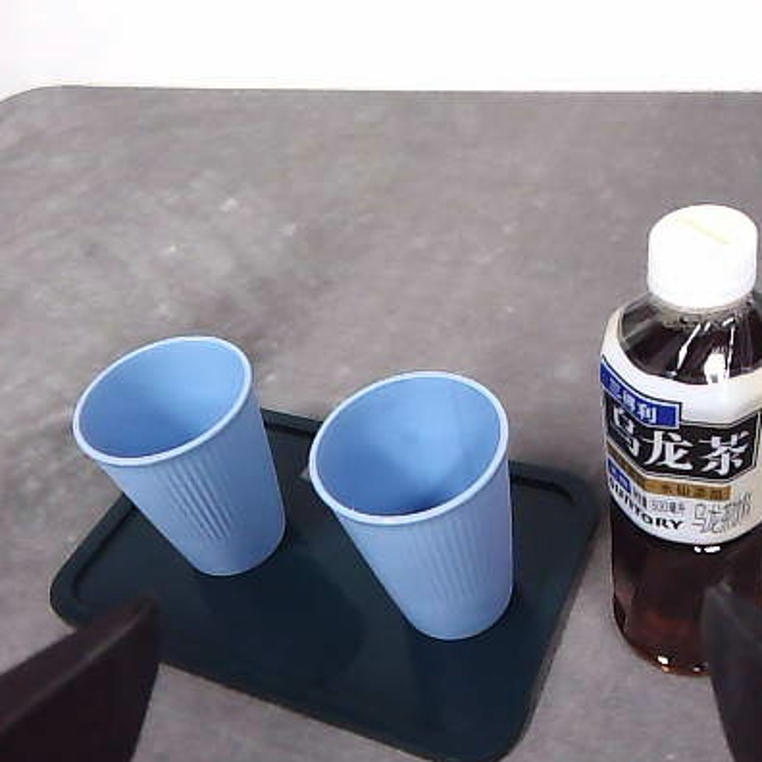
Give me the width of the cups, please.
73 millimetres.

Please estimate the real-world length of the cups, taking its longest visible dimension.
120 millimetres.

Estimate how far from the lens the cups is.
374 millimetres.

